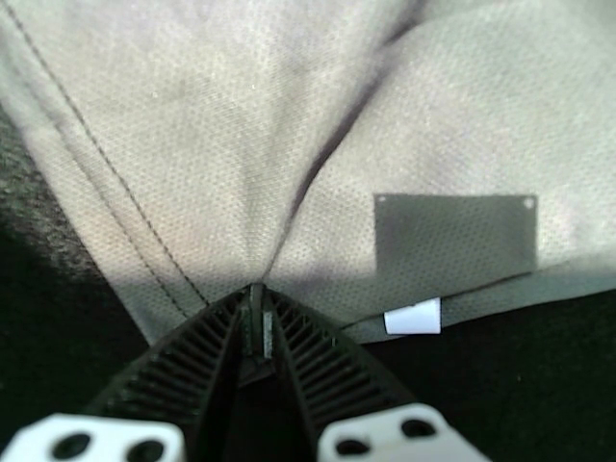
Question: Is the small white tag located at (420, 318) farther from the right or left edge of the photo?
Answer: left

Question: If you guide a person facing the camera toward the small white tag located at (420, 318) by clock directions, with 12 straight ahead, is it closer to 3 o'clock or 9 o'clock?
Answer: 9 o'clock

